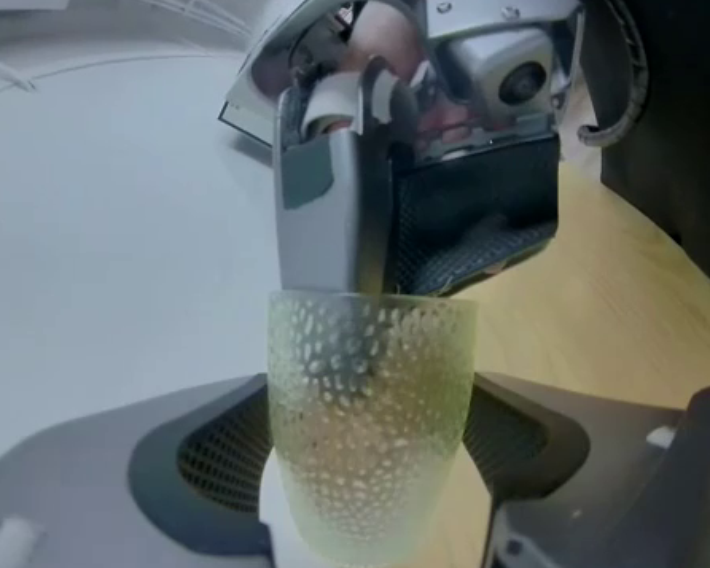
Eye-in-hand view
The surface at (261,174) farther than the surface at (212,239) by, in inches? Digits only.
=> 15.4
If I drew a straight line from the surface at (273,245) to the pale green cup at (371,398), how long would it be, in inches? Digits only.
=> 30.5
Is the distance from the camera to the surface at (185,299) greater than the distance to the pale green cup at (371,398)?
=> Yep
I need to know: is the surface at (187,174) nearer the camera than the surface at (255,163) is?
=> Yep
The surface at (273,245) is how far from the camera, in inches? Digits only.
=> 29.9
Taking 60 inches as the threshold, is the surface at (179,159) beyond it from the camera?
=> Nope
